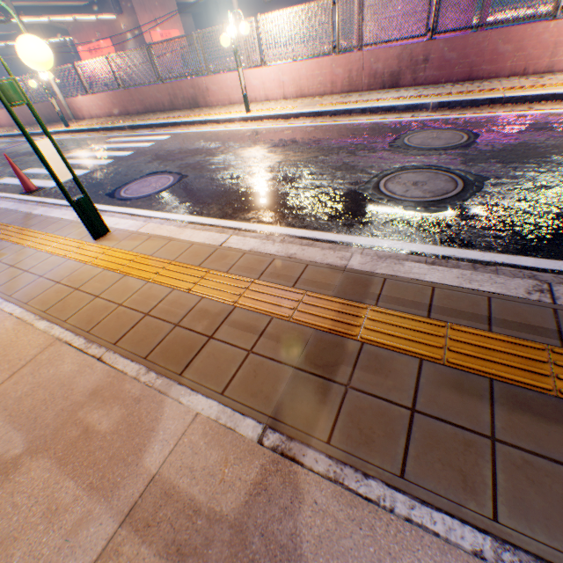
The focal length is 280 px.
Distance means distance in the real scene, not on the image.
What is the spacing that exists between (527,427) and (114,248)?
3.89 meters

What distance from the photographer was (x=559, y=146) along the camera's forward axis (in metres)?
4.14

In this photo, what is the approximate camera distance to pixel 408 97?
7309mm

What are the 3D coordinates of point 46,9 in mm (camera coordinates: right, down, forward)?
(-20324, -23515, 24312)

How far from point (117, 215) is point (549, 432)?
18.1 ft

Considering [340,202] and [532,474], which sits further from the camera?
[340,202]

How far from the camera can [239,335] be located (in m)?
2.03

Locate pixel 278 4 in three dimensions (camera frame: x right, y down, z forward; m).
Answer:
(-0.47, -42.63, 43.38)

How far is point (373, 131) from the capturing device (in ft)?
20.3

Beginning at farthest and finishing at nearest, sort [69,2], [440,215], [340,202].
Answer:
[69,2], [340,202], [440,215]

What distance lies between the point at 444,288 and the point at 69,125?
18.0 meters

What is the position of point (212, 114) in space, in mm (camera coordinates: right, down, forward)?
(-2449, -5913, 9984)

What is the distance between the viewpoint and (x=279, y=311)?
2131 millimetres

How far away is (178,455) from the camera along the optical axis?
1473 mm

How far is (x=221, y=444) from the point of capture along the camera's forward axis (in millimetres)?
1480

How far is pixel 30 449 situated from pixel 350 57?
1062 cm

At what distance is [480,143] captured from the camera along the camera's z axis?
4688mm

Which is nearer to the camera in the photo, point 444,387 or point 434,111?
point 444,387

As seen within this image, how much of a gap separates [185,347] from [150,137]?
33.1 ft

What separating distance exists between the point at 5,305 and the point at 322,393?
320cm

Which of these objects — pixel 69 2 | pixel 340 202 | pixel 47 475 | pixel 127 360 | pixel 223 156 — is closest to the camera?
pixel 47 475

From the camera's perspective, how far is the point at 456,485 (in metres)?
1.21

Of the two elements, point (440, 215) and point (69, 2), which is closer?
point (440, 215)
